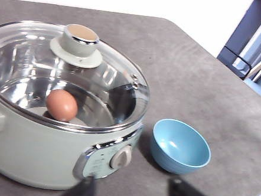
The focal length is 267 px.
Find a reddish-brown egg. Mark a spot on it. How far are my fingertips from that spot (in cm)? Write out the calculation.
Where the fingertips would meet: pixel (132, 181), depth ≈ 13.3 cm
Reddish-brown egg: pixel (62, 104), depth ≈ 39.0 cm
Forward = object depth − fingertip depth = 39.0 − 13.3 = 25.7 cm
Right of the fingertips ≈ -10.2 cm
Down from the fingertips ≈ -6.1 cm
Total distance = √(forward² + right² + down²) = √(25.7² + (-10.2)² + (-6.1)²) = 28.3 cm
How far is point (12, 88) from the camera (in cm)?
40.1
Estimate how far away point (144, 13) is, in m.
1.076
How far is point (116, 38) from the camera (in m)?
0.824
